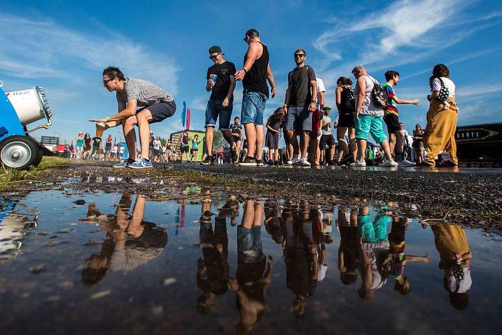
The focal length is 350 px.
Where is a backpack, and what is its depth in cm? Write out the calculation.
Position in the image: (378, 95)
Edge pixels: (369, 76), (383, 107)
Size in the image = sqrt((383 - 369)^2 + (107 - 76)^2) = 34 px
Real size: about 46.5 cm
Depth = focal length * real size / size in the image = 350 * 46.5 / 34 = 478.7 cm
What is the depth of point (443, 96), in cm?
423.8
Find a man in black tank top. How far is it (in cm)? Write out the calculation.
Position in the image: (255, 95)
Edge pixels: (253, 165), (256, 30)
Size in the image = sqrt((256 - 253)^2 + (165 - 30)^2) = 135 px
Real size: about 175.2 cm
Depth = focal length * real size / size in the image = 350 * 175.2 / 135 = 454.2 cm
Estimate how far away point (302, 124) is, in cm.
490.3
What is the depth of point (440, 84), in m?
4.244
